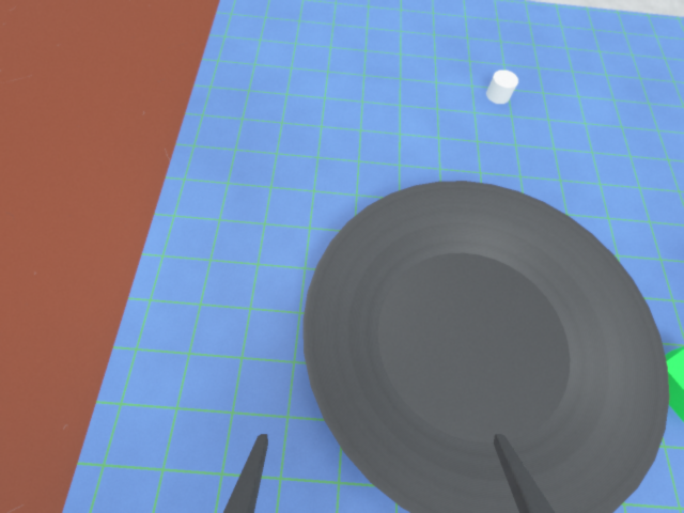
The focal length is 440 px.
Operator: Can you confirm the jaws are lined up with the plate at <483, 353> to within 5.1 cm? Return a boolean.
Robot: false
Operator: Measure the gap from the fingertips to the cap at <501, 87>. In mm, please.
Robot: approx 269 mm
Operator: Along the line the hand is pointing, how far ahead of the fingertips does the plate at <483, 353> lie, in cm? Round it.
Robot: 9 cm from the fingertips.
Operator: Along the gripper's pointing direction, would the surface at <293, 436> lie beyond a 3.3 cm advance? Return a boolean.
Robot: true
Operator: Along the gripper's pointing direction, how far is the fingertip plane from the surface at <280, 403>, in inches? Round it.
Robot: 3 in or so.
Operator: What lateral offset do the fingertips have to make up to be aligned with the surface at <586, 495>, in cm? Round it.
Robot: 10 cm right, approximately.
